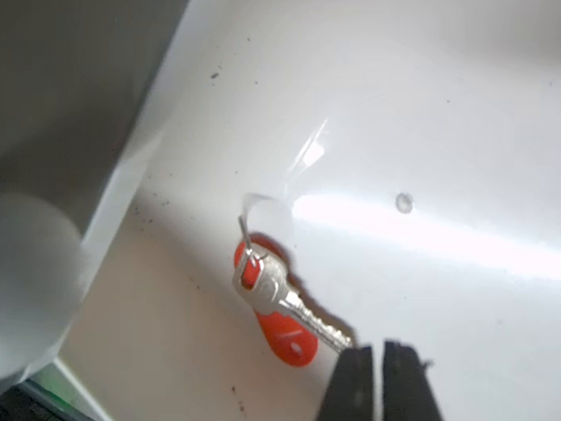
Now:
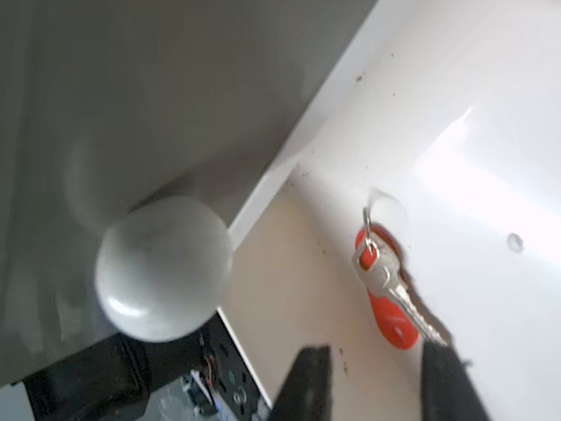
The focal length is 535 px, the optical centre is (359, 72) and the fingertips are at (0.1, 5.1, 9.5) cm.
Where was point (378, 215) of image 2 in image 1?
[256, 222]
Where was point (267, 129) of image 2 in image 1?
[108, 93]
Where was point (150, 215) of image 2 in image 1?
out of view
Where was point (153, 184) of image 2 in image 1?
out of view
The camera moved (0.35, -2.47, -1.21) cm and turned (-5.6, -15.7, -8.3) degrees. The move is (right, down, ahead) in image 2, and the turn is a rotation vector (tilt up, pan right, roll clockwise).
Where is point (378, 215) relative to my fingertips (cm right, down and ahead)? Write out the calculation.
Same point in image 1: (256, 222)
Lens distortion: small
With the camera's turn undone = (256, 222) rotated by (5.6, 15.7, 8.3) degrees = (388, 159)
Disparity in y = 159 − 215 = -56 px
Pixels from centre = 159 − 72 = 87 px
Depth = (focal length × move down − pixels from centre × move ahead) / disparity = (535 × (-2.47) − 87 × (-1.21)) / (-56) = (-1321.45 − (-105.27)) / (-56) = -1216.18 / (-56) = 21.7 cm
Right of the camera ≈ 0.8 cm
Down from the camera ≈ 5.4 cm
From the fingertips = (right, down, depth) − fingertips = (0.8, 5.4, 21.7) − (0.1, 5.1, 9.5) = (0.7, 0.3, 12.2) cm
Is that point where the fingertips would close? no
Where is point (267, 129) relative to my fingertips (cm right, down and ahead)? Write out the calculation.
Same point in image 1: (108, 93)
Lens distortion: small
With the camera's turn undone = (108, 93) rotated by (5.6, 15.7, 8.3) degrees = (272, 17)
Disparity in y = 17 − 129 = -112 px
Pixels from centre = 17 − 72 = -55 px
Depth = (focal length × move down − pixels from centre × move ahead) / disparity = (535 × (-2.47) − (-55) × (-1.21)) / (-112) = (-1321.45 − 66.55) / (-112) = -1388 / (-112) = 12.4 cm
Right of the camera = (x − centre x) × depth / focal length = (267 − 359) × 12.4 / 535 = -2.1 cm
Down from the camera = (y − centre y) × depth / focal length = (129 − 72) × 12.4 / 535 = 1.3 cm
From the fingertips = (right, down, depth) − fingertips = (-2.1, 1.3, 12.4) − (0.1, 5.1, 9.5) = (-2.2, -3.8, 2.9) cm
Is that point where the fingertips would close? no
